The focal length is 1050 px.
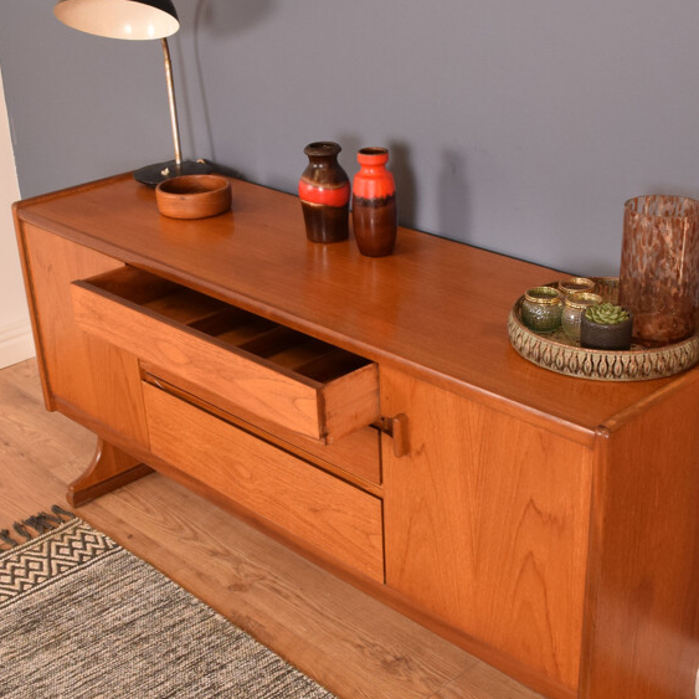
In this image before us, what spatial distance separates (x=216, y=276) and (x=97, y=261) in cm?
37

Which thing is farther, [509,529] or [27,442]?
[27,442]

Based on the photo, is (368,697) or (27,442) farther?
(27,442)

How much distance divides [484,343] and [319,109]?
2.52ft

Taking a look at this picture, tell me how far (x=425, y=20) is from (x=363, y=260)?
1.35 ft

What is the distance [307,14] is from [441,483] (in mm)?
983

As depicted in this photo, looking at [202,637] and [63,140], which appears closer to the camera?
[202,637]

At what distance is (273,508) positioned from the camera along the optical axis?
183 centimetres

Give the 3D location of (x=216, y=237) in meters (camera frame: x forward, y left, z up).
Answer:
(1.96, 0.24, 0.21)

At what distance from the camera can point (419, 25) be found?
5.85 feet

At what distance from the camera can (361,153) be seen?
172 centimetres

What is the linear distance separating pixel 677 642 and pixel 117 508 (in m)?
1.31

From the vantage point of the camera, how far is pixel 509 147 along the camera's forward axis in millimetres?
1713

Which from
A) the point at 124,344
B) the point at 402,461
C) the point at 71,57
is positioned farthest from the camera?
the point at 71,57

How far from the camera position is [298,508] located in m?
1.77

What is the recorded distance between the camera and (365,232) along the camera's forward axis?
177 centimetres

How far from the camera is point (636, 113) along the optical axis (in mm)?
1528

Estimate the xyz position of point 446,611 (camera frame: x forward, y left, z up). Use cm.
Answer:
(157, -15, -39)

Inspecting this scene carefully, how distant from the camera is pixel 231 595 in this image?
2.06m

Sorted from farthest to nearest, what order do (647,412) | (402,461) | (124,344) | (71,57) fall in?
(71,57) → (124,344) → (402,461) → (647,412)

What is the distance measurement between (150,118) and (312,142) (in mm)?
592

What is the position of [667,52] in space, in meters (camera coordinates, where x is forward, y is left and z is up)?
(1.46, -0.44, 0.41)

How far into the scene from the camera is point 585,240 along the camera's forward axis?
1.66 m
